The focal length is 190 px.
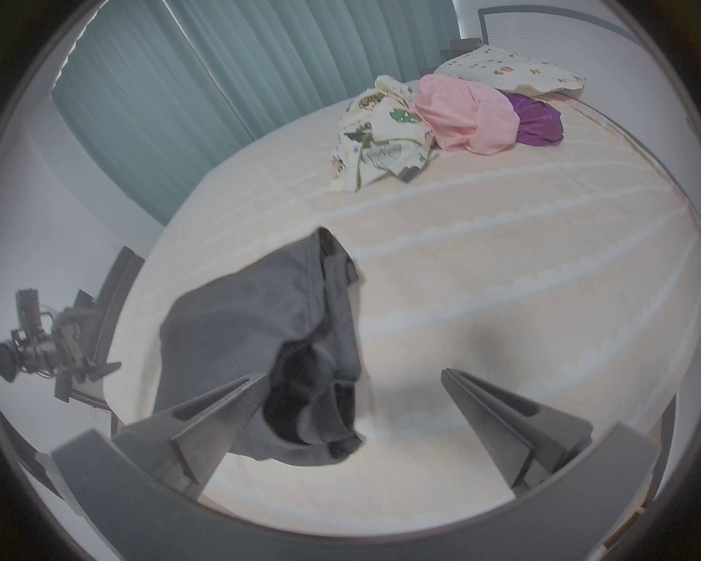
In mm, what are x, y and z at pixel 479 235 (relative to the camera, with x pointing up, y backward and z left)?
(44, -159, -125)

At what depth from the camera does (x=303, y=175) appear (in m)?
0.34

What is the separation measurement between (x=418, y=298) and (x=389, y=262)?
1.79 inches

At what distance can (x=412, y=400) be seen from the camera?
0.12m

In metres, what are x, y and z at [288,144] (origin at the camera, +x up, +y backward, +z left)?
(0.469, -0.546, 0.209)

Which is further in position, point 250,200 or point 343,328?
point 250,200

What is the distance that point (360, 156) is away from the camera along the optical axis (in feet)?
0.80

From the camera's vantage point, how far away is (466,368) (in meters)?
0.11

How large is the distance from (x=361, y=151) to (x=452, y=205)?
0.501 ft

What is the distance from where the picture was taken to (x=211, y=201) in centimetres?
54.4

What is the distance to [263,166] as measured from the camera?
0.49 metres

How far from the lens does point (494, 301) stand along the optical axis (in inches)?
5.01

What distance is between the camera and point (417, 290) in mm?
155

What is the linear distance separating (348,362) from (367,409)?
0.04 meters

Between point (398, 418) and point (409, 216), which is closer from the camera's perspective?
point (398, 418)

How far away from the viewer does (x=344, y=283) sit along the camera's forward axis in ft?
0.54

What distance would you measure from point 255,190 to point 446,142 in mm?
418

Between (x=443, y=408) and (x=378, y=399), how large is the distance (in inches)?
1.83

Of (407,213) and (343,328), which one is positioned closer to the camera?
(343,328)

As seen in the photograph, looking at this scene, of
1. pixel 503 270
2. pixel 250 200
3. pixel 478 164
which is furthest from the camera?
pixel 250 200

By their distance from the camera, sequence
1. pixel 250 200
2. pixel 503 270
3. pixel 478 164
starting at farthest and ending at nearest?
pixel 250 200 → pixel 478 164 → pixel 503 270

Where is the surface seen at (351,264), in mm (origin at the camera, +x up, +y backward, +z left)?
(16, -179, -2)

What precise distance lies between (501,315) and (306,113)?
5.417 ft
